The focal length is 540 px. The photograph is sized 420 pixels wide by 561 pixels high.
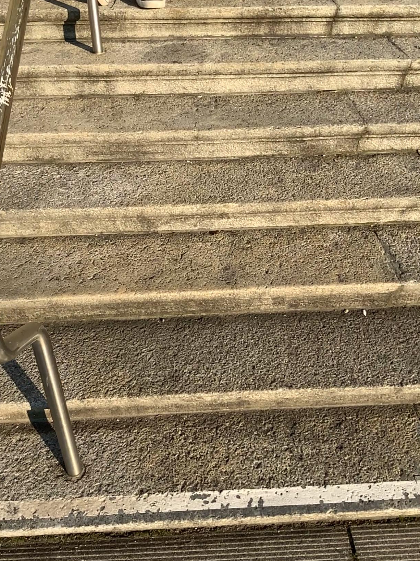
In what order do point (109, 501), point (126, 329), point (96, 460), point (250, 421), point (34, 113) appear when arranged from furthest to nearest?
point (34, 113)
point (126, 329)
point (250, 421)
point (96, 460)
point (109, 501)

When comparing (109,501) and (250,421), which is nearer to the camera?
(109,501)

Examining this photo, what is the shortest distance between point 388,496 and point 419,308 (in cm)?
68

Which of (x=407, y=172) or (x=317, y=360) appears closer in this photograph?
(x=317, y=360)

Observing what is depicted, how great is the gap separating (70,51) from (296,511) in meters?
1.95

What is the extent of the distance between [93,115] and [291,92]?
818 mm

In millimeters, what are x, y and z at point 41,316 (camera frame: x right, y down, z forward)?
(-541, 115, 1759)

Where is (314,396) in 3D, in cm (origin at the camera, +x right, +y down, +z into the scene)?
(31, 35, 165)

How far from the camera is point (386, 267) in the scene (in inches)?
73.0

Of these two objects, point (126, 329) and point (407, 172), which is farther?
point (407, 172)

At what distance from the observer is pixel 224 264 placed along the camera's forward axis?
1852 millimetres

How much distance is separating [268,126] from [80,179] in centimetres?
75

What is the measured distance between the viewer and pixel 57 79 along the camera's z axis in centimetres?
224

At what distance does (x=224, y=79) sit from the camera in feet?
7.24

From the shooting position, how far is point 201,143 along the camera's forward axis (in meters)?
2.10

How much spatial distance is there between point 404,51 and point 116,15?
50.4 inches

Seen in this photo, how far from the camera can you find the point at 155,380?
1636 mm

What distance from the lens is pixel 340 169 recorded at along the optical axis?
2085mm

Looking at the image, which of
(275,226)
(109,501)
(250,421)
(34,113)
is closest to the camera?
(109,501)

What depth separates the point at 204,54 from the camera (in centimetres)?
232

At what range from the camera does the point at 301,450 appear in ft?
5.29

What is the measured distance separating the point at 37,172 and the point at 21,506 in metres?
1.16

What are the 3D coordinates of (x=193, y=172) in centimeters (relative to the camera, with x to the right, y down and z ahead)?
(-6, -41, 207)
